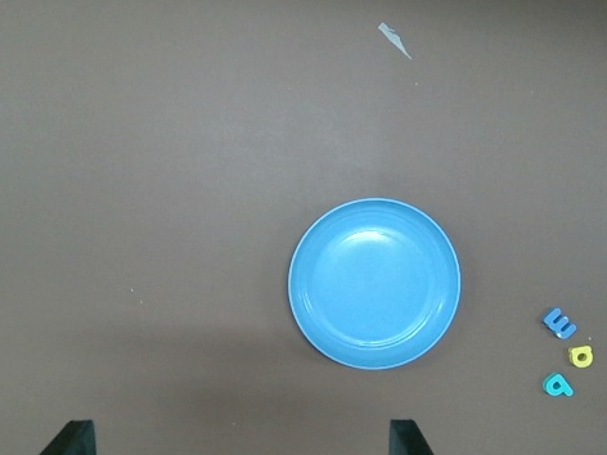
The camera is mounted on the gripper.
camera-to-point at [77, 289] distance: 22.7 inches
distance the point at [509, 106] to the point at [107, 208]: 19.4 inches
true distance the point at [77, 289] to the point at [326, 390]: 12.6 inches
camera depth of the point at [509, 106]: 24.0 inches
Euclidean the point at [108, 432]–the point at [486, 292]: 19.1 inches
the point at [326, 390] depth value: 23.4 inches
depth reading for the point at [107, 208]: 22.8 inches
